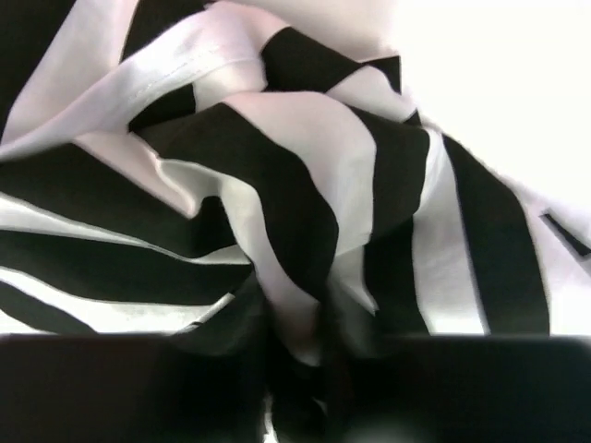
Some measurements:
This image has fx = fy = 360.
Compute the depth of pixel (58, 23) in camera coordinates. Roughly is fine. Around 11 cm.
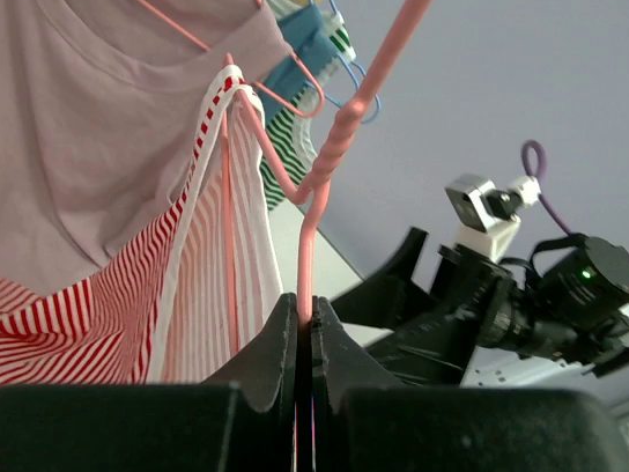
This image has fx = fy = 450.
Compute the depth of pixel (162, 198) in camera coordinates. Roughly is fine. Around 48 cm.
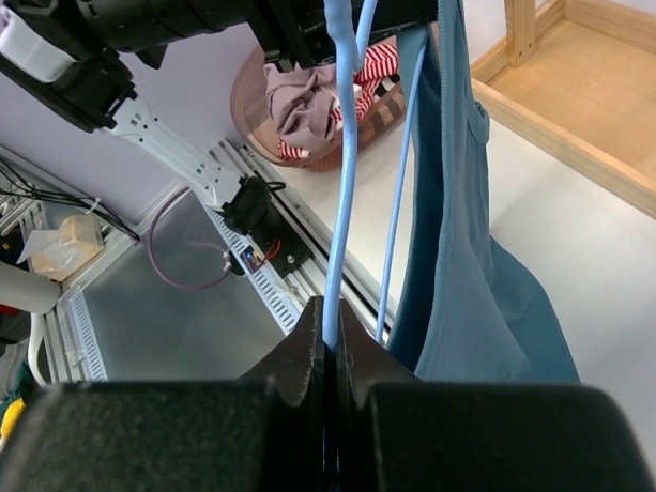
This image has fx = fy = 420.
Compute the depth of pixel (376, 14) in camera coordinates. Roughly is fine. Around 23 cm.
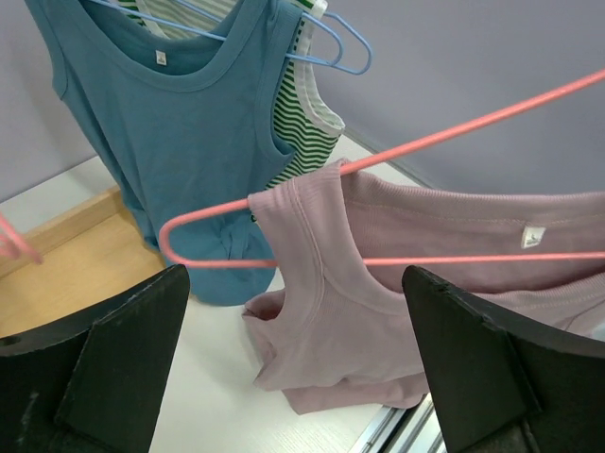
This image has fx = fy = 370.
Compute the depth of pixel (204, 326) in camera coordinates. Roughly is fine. Around 56 cm.
